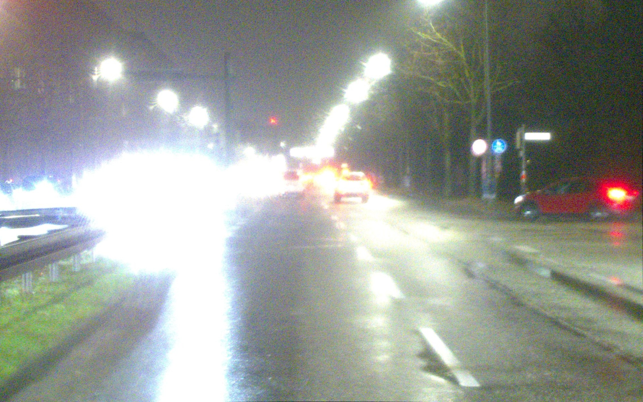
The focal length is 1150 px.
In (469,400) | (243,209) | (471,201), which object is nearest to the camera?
(469,400)

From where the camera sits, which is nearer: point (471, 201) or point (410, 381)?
point (410, 381)

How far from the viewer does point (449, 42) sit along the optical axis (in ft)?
191

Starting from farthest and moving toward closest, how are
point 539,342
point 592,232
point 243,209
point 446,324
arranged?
point 243,209 > point 592,232 > point 446,324 > point 539,342

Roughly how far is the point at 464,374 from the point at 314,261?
36.1ft

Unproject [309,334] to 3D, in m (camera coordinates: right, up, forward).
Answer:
(-0.09, -1.34, 11.20)

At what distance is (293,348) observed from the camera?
10.4 meters

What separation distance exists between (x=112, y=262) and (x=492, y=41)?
42.6 m

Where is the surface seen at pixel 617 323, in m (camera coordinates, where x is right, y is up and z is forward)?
(3.15, -1.33, 12.14)

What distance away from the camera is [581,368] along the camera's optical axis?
9.41m

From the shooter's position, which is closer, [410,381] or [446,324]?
[410,381]

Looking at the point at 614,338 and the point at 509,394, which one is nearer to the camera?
the point at 509,394

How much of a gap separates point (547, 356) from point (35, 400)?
443 centimetres

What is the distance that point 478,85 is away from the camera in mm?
57791

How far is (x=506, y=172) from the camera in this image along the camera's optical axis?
52.8 metres

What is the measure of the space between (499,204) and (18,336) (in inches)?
1672

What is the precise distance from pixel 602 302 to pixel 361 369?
18.9 feet

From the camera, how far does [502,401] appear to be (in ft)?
26.1

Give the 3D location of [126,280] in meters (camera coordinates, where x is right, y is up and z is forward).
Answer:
(-2.41, -1.03, 14.31)

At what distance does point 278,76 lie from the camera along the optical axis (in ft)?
138

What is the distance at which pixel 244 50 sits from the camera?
4182 cm

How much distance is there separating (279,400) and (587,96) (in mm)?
70076

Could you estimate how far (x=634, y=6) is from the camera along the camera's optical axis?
68.7 meters
